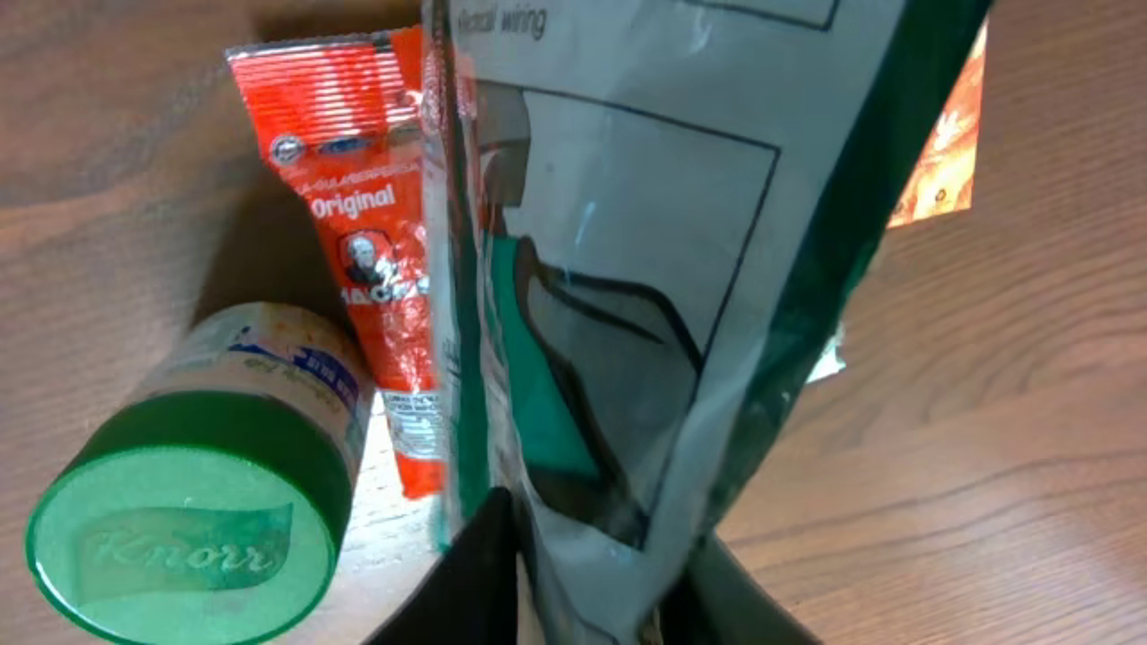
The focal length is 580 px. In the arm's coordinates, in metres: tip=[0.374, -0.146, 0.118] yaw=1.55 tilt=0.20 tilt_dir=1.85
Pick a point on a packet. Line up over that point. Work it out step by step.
Packet: pixel (328, 88)
Spot straight below the gripper: (503, 290)
Gap right in the picture ≈ -0.046 m
Gap up in the picture ≈ 0.068 m
Picture right, in the arm's axes = (cos(yaw), sin(yaw)) = (cos(1.55), sin(1.55)) = (0.021, 1.000)
Picture up, in the arm's axes = (-sin(yaw), cos(yaw)) = (-1.000, 0.021)
Move = gap right * picture right + gap up * picture up = -0.046 * (0.021, 1.000) + 0.068 * (-1.000, 0.021) = (-0.069, -0.045) m
Target = tip + move = (0.374, -0.146) + (-0.069, -0.045) = (0.305, -0.191) m
Distance to move = sqrt((-0.069)^2 + (-0.045)^2) = 0.082 m
Lined up already (within 0.02 m)? 0.082 >= 0.02, so no
